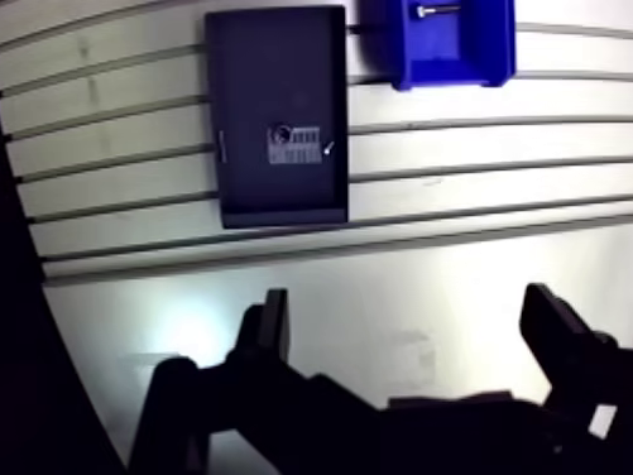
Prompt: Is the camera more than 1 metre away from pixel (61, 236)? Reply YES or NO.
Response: NO

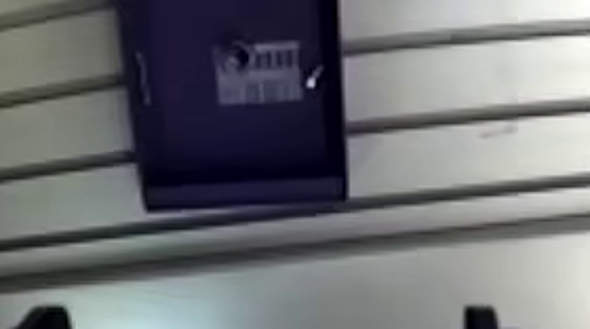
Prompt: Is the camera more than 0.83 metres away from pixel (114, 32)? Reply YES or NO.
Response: NO

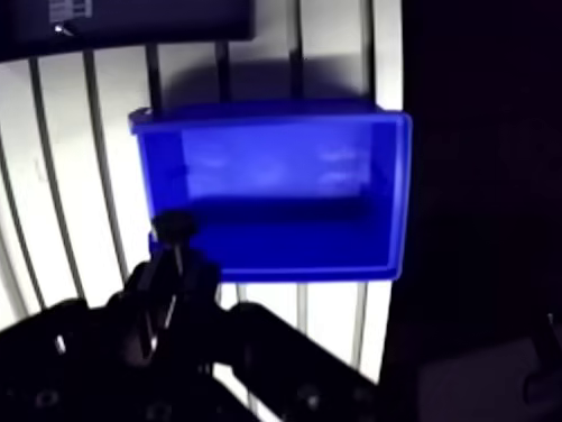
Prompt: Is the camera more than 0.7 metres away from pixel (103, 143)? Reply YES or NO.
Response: NO

